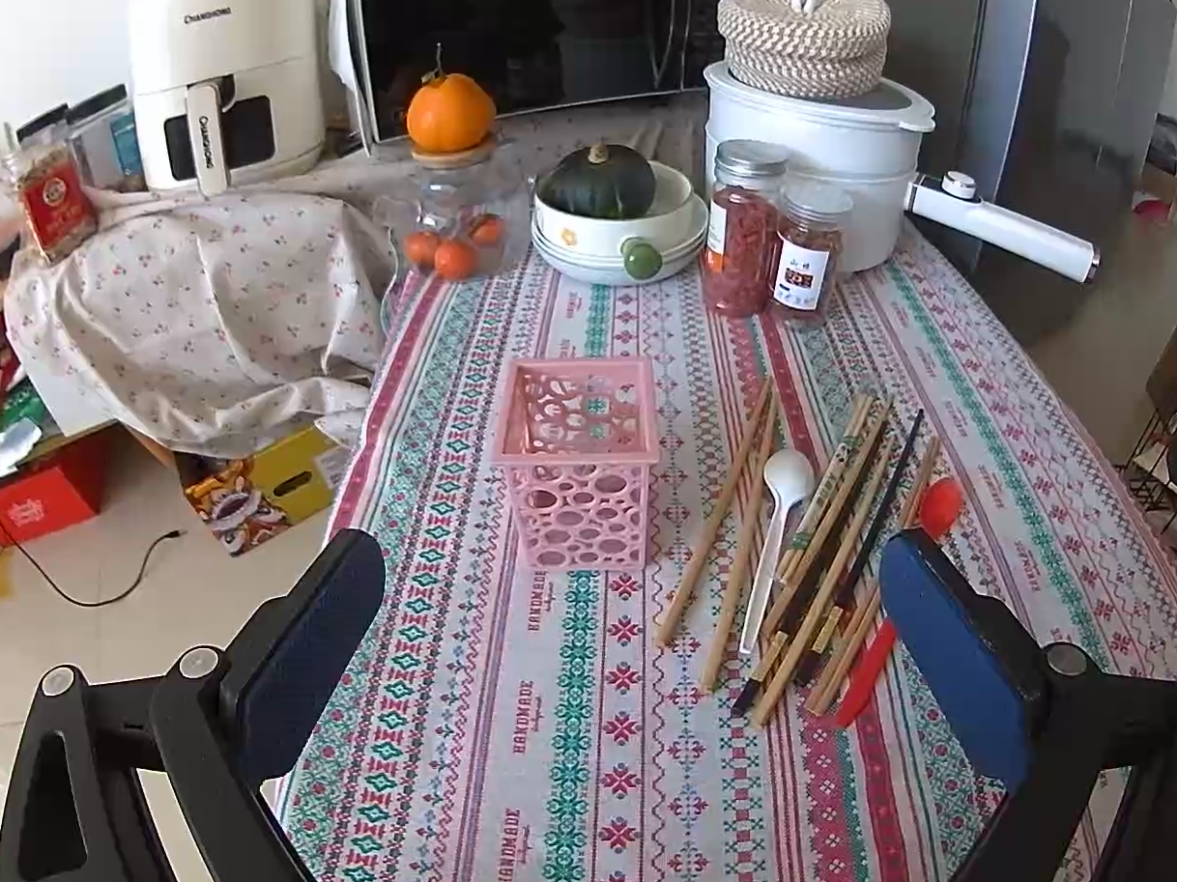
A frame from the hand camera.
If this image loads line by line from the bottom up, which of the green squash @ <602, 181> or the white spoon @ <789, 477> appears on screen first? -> the white spoon
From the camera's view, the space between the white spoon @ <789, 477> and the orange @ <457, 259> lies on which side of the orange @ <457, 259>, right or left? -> right
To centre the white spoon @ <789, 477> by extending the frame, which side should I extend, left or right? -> right
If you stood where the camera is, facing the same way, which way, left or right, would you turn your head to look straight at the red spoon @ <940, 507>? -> right
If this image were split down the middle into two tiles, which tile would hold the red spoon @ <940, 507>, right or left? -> right
